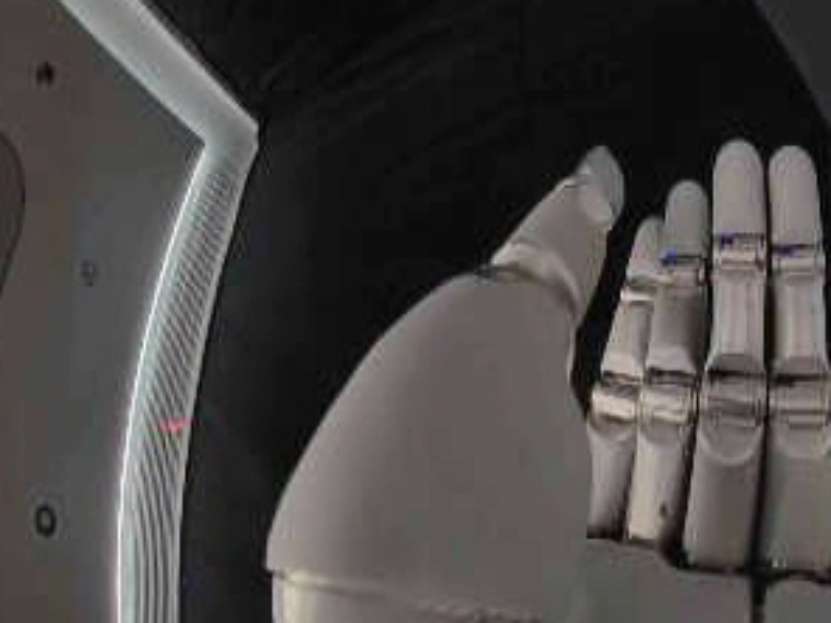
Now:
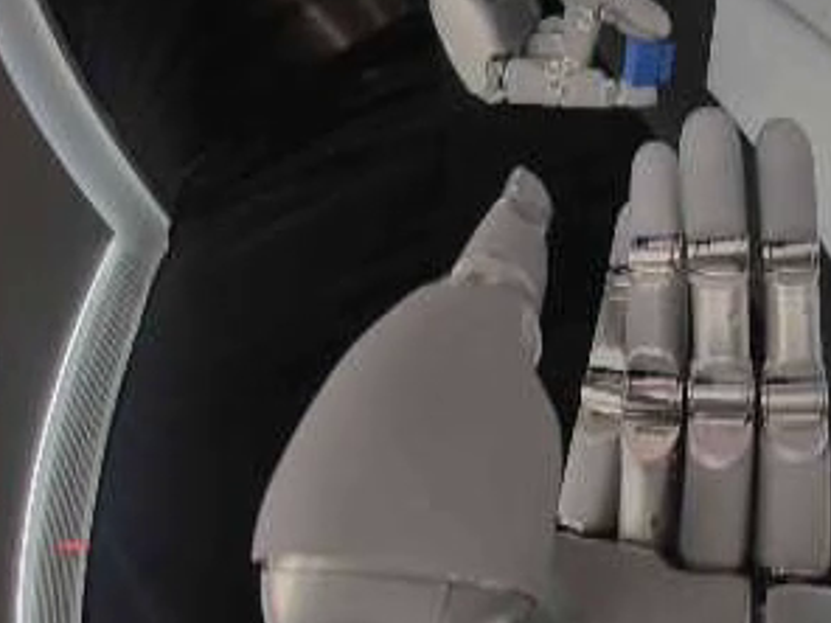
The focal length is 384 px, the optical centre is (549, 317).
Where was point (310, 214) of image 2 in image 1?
[394, 97]
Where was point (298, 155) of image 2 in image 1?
[379, 44]
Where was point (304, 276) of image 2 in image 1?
[392, 154]
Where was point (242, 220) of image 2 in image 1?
[328, 112]
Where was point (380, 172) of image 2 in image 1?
[462, 49]
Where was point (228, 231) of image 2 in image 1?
[314, 125]
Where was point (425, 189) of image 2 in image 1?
[508, 60]
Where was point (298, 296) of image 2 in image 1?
[387, 172]
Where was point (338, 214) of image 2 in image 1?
[422, 93]
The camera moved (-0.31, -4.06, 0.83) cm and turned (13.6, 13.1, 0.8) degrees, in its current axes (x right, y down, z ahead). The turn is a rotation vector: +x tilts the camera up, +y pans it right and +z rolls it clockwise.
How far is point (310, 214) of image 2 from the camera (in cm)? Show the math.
Match in image 1: (394, 97)
Lens distortion: too large to triangulate
Depth ≈ 102.7 cm
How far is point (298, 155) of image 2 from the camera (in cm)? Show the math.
Match in image 1: (379, 44)
Lens distortion: too large to triangulate
Depth ≈ 122.0 cm
